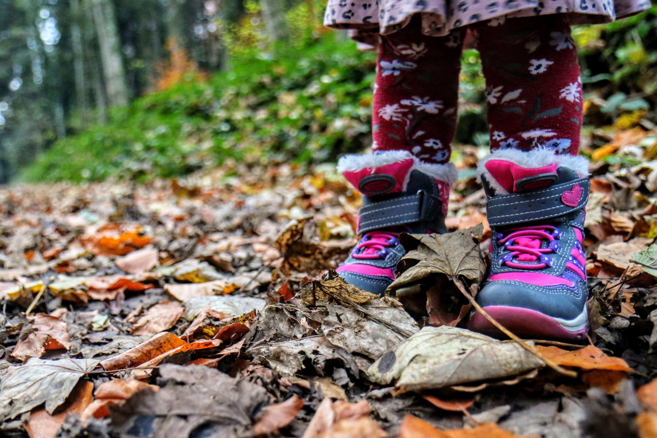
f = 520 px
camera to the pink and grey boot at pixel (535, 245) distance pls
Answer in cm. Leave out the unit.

37.4

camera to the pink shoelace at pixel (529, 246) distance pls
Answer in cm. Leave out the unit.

37.7

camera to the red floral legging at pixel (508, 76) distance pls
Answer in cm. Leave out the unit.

39.1

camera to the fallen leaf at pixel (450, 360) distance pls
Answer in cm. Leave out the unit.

28.5

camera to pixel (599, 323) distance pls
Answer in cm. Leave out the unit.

33.3

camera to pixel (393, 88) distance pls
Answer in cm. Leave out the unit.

44.4

